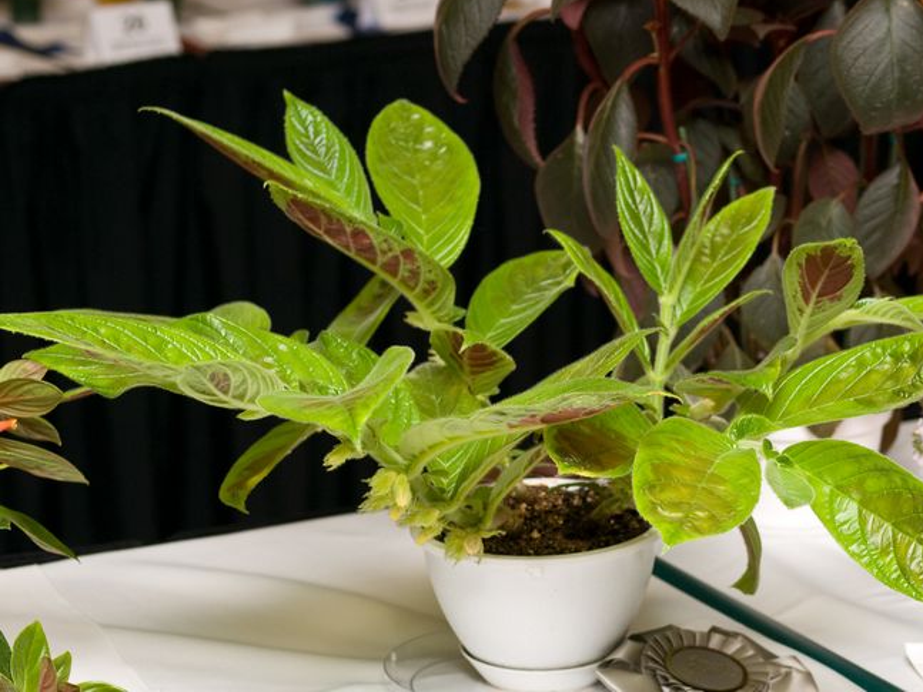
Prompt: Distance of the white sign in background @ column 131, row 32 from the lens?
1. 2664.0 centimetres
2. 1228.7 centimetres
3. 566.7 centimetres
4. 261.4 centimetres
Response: 4

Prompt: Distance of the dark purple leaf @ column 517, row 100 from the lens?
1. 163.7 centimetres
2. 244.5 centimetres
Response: 1

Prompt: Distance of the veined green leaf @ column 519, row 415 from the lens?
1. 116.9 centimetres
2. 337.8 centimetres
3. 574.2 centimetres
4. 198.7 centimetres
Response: 1

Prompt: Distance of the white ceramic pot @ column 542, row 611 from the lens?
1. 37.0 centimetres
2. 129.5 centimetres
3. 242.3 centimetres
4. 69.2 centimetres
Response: 2

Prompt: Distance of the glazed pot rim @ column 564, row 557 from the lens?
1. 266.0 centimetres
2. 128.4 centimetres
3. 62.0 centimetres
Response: 2

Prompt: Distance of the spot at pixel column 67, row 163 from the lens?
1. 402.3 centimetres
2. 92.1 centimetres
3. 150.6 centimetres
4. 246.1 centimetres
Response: 4

